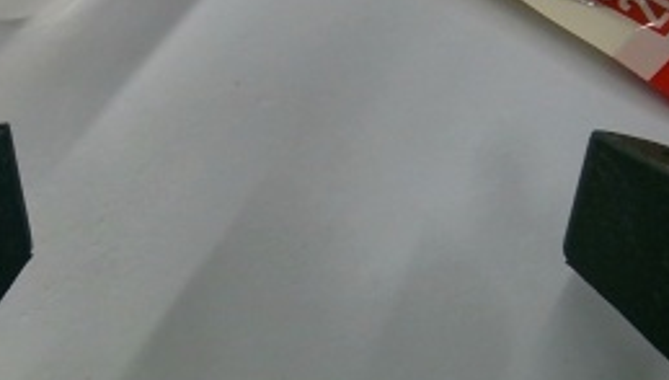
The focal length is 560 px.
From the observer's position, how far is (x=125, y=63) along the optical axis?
0.512ft

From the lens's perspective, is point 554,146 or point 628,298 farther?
point 554,146

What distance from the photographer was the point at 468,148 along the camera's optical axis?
0.135 metres

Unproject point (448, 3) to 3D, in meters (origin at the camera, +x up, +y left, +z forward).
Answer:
(0.049, -0.029, 0.149)

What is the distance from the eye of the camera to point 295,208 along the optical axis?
0.440ft

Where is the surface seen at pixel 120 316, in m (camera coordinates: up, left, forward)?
(-0.030, 0.051, 0.129)

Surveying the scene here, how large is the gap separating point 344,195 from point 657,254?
67 mm

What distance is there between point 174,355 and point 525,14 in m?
0.119

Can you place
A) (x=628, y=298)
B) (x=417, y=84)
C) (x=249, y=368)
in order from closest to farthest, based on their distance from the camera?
(x=628, y=298), (x=249, y=368), (x=417, y=84)

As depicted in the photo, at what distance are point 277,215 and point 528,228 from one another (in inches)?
2.17

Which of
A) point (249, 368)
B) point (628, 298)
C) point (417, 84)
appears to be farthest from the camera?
point (417, 84)

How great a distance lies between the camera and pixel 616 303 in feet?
0.288

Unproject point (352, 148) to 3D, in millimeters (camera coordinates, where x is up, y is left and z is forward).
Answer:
(10, -4, 138)

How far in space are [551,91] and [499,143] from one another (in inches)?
0.70

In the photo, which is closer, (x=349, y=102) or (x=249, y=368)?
(x=249, y=368)

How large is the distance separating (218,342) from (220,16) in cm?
9.1

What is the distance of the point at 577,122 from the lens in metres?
0.134

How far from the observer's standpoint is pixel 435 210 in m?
0.130

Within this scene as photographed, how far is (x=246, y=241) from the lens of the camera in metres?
0.133

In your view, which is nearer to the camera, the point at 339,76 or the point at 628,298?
the point at 628,298

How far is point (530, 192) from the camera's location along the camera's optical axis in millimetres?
129

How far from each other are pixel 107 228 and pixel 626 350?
11.7 centimetres

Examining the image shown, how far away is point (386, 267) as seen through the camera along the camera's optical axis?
127mm
